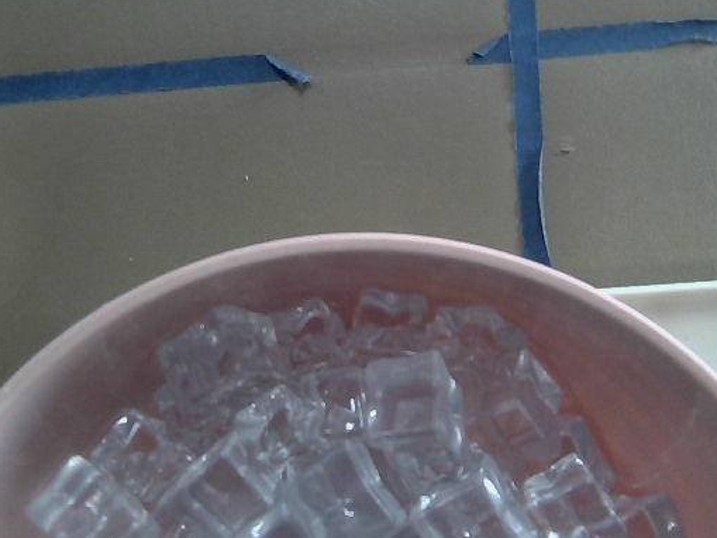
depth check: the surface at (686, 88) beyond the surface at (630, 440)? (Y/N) Y
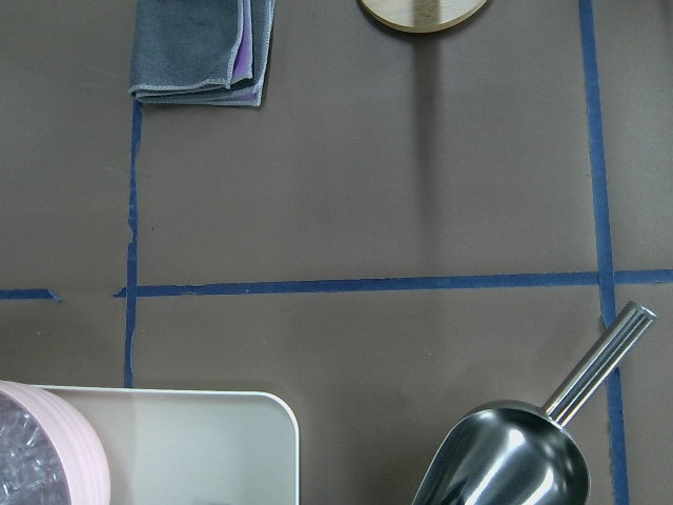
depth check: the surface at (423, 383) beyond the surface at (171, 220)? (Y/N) N
